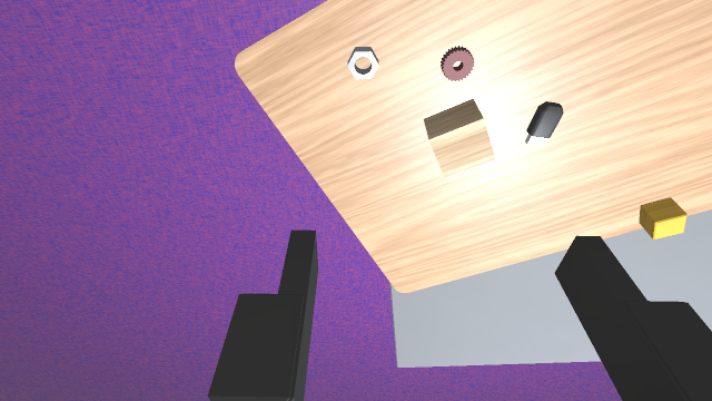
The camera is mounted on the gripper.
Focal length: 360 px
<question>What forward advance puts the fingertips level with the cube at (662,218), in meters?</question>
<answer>I'd say 0.228 meters.</answer>
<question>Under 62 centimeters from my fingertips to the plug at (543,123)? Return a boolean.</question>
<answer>True</answer>
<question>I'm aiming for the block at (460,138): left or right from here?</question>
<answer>Right!</answer>
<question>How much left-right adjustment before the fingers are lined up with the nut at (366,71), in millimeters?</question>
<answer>23 millimeters left, more or less.</answer>
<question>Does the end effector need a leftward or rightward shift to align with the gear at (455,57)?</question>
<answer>Confirmed: right.</answer>
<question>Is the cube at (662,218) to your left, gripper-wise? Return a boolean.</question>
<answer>False</answer>
